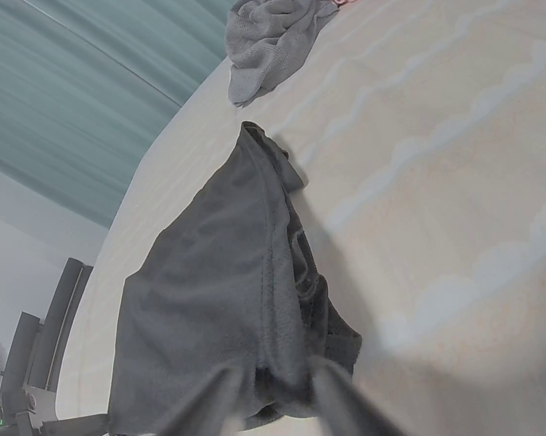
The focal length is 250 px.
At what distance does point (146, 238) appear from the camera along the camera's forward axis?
45.0 centimetres

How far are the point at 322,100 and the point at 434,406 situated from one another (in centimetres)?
24.2

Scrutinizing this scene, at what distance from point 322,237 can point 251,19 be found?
13.74 inches

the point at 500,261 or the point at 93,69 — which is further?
the point at 93,69

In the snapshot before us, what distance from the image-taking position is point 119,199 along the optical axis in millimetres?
2162

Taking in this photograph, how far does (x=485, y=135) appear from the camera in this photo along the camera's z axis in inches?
4.00

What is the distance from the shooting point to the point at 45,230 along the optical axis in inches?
73.19

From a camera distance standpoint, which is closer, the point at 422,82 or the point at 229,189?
the point at 422,82

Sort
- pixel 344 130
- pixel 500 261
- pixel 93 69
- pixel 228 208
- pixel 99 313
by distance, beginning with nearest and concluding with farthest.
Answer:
1. pixel 500 261
2. pixel 344 130
3. pixel 228 208
4. pixel 99 313
5. pixel 93 69

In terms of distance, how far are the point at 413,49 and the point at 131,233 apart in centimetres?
65.5

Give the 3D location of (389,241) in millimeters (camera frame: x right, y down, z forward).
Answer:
(58, 11, 117)

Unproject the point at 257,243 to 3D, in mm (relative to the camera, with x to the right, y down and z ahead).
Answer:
(-11, 18, 175)

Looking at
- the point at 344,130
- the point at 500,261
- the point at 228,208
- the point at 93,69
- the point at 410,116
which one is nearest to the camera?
the point at 500,261

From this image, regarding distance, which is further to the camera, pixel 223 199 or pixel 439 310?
pixel 223 199

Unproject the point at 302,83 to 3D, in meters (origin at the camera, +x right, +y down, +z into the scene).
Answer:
(0.035, -0.161, 0.282)

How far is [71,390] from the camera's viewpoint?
0.451 m

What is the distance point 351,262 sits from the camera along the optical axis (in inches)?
5.03

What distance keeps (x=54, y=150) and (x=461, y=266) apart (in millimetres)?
2565

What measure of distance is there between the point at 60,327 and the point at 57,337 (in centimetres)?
10.0

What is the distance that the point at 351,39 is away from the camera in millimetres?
256

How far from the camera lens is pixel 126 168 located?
1.932 m

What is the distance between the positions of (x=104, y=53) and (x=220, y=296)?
6.061 feet

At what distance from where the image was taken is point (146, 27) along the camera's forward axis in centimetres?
118.9
